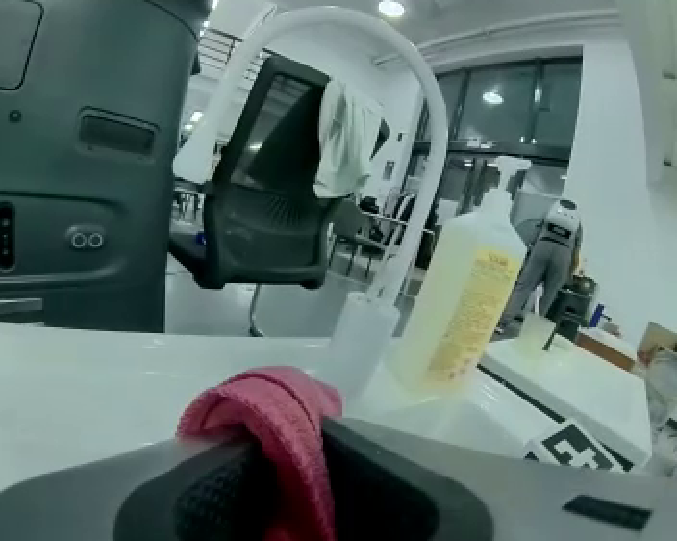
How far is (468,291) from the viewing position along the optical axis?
330 mm

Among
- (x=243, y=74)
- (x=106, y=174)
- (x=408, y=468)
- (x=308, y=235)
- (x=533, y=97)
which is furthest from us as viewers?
(x=533, y=97)

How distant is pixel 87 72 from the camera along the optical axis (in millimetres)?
260

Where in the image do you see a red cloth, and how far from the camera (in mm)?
(283, 472), 83 mm

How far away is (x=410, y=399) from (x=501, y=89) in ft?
21.395

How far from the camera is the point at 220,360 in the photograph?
10.75 inches

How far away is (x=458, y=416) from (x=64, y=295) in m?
0.609

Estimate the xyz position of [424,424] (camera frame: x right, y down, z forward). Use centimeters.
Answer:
(11.8, 20.3, 36.1)

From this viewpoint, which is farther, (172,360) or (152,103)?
(152,103)

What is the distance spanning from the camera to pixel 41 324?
0.299 m

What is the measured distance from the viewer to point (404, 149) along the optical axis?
20.358ft

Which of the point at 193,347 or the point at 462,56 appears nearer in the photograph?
the point at 193,347

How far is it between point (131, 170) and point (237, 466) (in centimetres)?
46.4

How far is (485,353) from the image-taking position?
61.3cm

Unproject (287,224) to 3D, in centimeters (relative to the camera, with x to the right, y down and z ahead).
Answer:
(-15.7, -14.5, 89.1)

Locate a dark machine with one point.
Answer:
[24, 116]

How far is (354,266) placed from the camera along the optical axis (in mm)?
3677

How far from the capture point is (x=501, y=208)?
1.105 feet

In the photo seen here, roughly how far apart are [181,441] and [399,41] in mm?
306
